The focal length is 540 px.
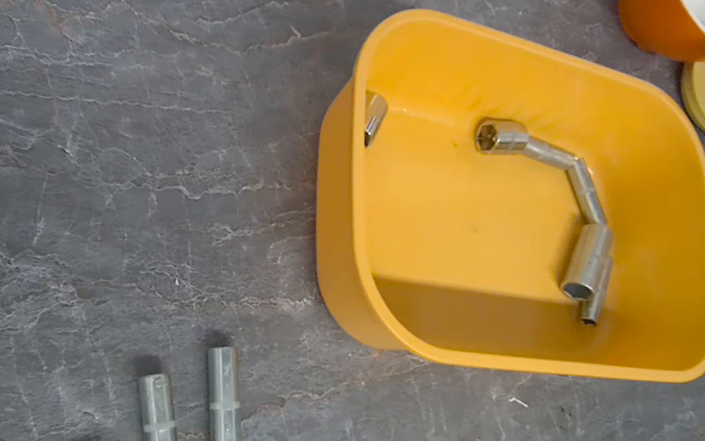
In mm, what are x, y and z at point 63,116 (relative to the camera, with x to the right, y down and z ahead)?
(-141, -48, 248)

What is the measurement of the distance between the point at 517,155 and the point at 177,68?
9.07 inches

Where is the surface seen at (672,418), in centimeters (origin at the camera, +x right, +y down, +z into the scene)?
(21.7, 13.1, 41.5)

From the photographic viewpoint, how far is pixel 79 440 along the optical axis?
217mm

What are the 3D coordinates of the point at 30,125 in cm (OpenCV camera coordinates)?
(-15.4, -4.3, 23.8)

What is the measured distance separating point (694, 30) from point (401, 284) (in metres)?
0.282

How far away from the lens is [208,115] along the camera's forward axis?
28.8 cm

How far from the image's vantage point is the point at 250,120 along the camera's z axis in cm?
30.1

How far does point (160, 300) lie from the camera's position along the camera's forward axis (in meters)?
0.250

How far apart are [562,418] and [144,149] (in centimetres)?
29.8

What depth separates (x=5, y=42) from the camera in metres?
0.242

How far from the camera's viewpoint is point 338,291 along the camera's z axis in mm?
266

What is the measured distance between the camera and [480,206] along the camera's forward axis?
36.5 cm

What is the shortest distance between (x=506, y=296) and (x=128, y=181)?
238 millimetres

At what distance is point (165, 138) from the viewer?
272 millimetres

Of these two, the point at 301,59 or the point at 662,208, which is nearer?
the point at 301,59

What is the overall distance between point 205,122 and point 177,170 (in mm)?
31

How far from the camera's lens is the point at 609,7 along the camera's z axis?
0.490m

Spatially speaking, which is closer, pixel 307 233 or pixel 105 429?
pixel 105 429

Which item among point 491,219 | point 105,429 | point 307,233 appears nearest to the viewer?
point 105,429

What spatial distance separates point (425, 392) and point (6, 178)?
9.65 inches

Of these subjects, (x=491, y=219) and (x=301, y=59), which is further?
(x=491, y=219)

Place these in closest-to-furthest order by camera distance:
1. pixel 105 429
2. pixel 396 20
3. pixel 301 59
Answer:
pixel 105 429 < pixel 396 20 < pixel 301 59
